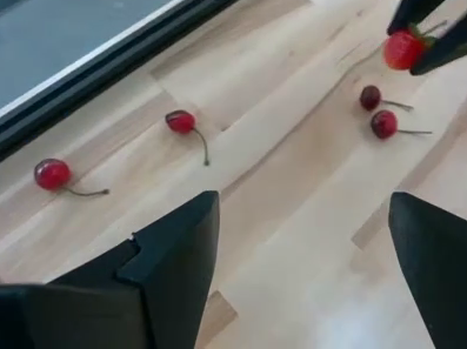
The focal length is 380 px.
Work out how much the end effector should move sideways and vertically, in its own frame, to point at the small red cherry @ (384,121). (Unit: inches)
3.2 in right and 1.4 in down
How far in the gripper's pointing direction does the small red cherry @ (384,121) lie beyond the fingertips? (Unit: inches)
8.1 in
